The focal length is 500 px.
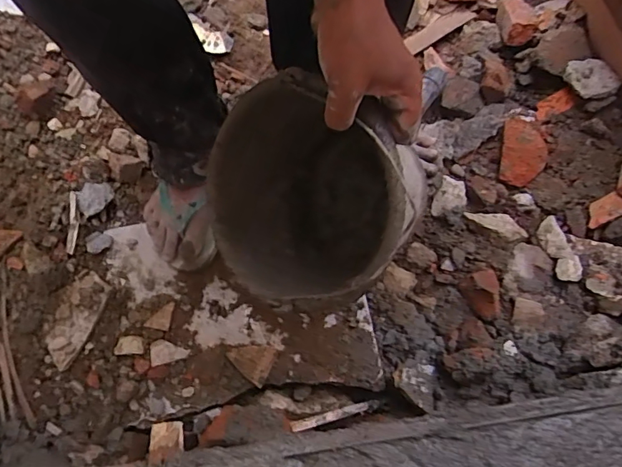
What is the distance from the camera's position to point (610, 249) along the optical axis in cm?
69.5

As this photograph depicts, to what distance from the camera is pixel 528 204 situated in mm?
758

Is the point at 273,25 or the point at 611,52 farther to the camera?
the point at 611,52

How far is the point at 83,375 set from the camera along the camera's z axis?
2.288ft

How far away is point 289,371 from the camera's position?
68.7 centimetres

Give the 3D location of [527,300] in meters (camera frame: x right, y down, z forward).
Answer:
(0.307, 0.095, 0.702)

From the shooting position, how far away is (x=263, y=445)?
18.88 inches

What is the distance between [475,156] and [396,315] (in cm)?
30.3

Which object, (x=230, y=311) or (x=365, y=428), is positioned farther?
(x=230, y=311)

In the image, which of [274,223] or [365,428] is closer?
[365,428]

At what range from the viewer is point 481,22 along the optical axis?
91.8cm

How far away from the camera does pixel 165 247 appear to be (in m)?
0.758

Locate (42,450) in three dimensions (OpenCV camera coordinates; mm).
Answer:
(-356, 287, 663)

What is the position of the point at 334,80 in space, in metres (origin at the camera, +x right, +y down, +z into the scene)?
(0.018, -0.119, 0.386)

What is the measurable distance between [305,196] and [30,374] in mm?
458

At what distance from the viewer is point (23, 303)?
73.2cm

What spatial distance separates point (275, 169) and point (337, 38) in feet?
0.784

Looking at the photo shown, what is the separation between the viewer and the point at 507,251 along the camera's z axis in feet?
2.403

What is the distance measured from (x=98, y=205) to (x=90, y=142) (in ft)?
0.498

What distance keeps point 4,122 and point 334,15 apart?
0.753 m

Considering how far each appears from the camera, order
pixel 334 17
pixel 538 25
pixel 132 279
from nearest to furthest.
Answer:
pixel 334 17
pixel 132 279
pixel 538 25

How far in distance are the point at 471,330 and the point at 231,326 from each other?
1.123ft

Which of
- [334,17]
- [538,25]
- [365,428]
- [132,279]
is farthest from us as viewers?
[538,25]
